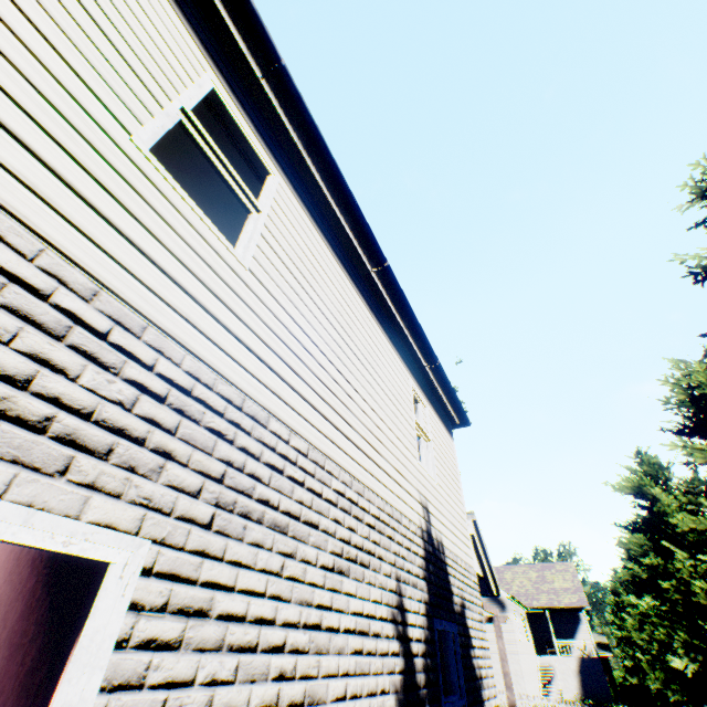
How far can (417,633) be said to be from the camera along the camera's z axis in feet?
12.1

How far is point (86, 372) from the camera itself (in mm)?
1490

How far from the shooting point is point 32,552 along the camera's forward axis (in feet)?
11.1

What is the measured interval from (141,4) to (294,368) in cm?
285

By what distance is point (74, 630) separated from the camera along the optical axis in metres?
2.58

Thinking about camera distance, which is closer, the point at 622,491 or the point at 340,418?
the point at 340,418

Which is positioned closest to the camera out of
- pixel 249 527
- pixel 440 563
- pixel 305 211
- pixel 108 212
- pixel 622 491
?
pixel 108 212

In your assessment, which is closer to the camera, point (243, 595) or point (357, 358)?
point (243, 595)

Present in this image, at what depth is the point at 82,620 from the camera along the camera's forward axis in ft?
8.52

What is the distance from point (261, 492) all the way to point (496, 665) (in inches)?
1284

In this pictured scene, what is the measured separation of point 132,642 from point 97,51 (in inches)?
118

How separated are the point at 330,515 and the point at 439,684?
8.84 feet

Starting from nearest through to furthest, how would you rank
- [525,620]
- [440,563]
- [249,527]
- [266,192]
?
[249,527]
[266,192]
[440,563]
[525,620]

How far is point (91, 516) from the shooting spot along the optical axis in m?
1.36

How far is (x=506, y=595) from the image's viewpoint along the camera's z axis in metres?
26.4

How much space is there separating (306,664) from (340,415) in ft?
6.16

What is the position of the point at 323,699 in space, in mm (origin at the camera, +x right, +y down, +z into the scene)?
(-188, 2145, 2189)

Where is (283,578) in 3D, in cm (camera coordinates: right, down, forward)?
(-43, 139, 218)

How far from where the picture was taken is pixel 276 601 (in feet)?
6.82

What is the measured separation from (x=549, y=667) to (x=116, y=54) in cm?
4290

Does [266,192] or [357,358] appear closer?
[266,192]

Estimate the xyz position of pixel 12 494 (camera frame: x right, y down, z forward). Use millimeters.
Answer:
(-1132, 468, 1174)

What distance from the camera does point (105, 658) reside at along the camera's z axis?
126cm
